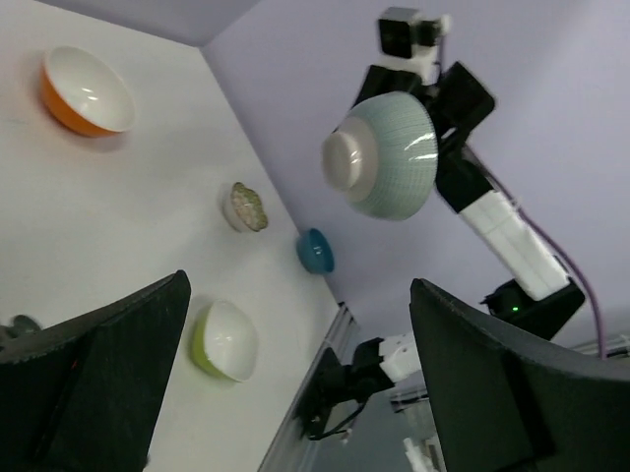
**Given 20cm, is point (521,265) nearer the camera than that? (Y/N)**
N.

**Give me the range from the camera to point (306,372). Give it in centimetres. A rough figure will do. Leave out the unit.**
72

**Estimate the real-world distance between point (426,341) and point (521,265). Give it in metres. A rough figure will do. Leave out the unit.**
0.44

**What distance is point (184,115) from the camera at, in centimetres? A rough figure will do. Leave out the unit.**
71

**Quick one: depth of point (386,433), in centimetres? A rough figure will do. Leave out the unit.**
91

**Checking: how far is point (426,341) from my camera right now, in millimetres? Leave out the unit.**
126

